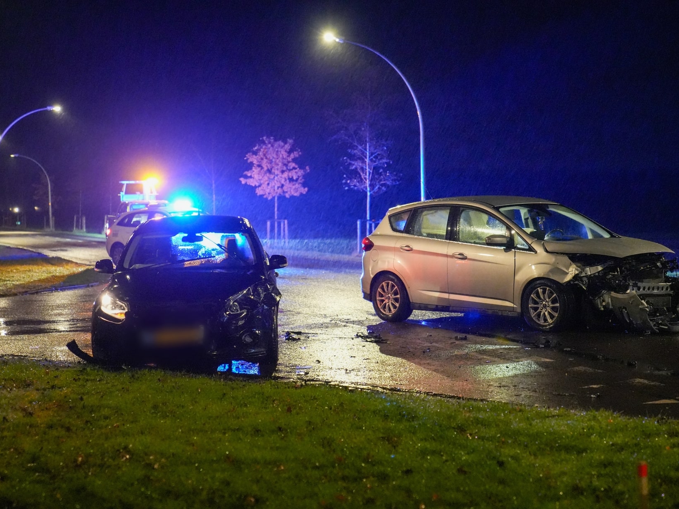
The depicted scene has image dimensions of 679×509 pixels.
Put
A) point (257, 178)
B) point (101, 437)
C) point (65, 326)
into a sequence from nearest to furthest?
point (101, 437), point (65, 326), point (257, 178)

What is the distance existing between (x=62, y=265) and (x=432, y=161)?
45305mm

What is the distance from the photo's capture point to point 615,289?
30.0ft

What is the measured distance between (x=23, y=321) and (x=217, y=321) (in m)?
5.69

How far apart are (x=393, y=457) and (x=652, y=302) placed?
591 centimetres

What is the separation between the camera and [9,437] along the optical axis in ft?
16.6

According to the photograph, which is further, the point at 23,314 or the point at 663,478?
the point at 23,314

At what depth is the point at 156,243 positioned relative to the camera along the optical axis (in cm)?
895

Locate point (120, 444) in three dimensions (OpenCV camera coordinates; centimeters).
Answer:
(-145, 125, 485)

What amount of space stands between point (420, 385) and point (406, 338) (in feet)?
8.97

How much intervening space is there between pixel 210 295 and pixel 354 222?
47034mm

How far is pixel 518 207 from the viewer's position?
34.8 feet

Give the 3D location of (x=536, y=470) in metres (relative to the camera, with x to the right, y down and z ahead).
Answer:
(1.16, 1.27, 4.33)

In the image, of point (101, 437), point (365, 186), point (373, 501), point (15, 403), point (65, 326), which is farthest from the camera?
point (365, 186)

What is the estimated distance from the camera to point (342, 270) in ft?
68.9

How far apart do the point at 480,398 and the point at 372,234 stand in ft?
18.1

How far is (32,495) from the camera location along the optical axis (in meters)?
4.08

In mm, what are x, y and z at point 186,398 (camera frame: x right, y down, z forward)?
(-1269, 1193, 6096)

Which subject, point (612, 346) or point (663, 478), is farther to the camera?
point (612, 346)

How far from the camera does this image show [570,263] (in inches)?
369

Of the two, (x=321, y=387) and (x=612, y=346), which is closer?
(x=321, y=387)

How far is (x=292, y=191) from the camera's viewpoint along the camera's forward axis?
45.9 metres

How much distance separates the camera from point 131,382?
22.1ft
